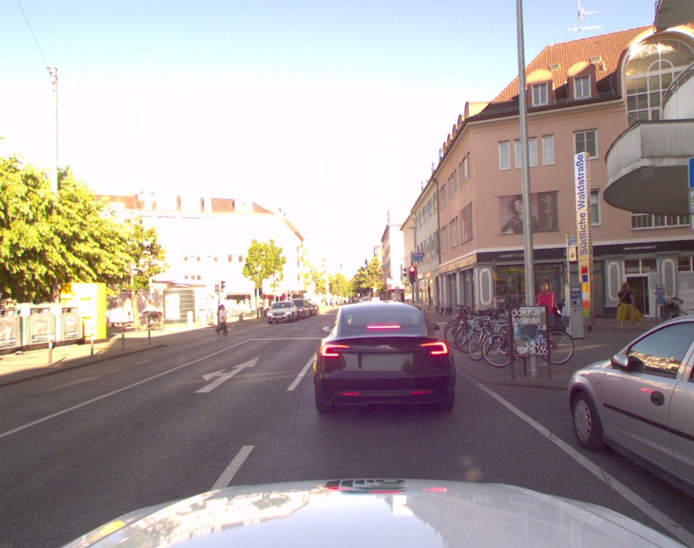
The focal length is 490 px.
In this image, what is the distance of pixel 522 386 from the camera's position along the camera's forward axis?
26.3 feet

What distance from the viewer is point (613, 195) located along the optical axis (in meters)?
11.5

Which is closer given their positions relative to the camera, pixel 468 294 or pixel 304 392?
pixel 304 392

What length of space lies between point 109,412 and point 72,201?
17.0 meters

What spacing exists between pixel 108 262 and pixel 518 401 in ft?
63.7

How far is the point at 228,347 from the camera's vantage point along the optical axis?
16.7 metres

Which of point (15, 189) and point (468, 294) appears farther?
point (468, 294)

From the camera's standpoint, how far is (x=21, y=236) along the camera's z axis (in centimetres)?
1688

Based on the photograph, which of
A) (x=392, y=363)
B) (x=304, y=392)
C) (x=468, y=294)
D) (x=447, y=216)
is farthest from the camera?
(x=447, y=216)

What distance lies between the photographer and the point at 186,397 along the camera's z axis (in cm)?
772

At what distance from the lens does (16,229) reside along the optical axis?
16.6 m

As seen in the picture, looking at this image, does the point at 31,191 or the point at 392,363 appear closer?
the point at 392,363

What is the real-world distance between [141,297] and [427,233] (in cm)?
2614

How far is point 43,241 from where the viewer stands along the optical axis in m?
17.8

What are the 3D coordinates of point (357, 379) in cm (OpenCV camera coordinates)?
(13, 124, 571)

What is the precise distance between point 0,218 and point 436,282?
108ft

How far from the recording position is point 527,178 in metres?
8.62

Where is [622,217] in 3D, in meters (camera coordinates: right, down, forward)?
(14.03, -2.80, 24.54)

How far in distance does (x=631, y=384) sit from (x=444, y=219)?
3412 centimetres

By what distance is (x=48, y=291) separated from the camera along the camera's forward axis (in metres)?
18.5

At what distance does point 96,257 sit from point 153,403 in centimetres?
1589

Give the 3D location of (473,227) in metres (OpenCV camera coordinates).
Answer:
(7.35, -2.61, 28.17)

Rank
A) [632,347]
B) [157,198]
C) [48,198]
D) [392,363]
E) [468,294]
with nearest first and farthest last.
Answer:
[632,347] → [392,363] → [48,198] → [468,294] → [157,198]
